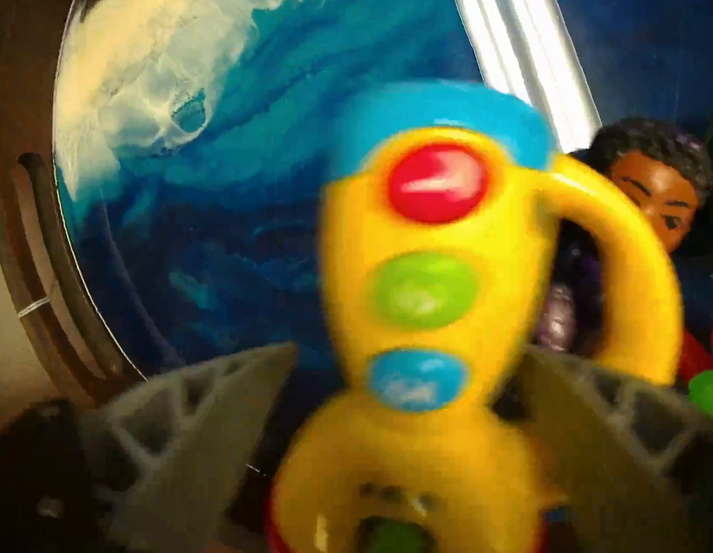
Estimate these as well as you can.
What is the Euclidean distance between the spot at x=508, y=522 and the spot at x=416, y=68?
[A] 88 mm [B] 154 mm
B
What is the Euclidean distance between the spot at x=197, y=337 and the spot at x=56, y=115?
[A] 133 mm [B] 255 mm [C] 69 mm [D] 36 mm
A
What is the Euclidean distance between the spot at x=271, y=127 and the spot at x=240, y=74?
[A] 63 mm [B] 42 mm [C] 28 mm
C
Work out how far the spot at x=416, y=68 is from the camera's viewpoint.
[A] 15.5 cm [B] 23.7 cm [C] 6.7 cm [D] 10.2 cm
A
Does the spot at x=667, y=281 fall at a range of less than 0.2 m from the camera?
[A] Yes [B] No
A
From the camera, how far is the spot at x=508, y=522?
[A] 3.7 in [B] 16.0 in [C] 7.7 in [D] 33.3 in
A
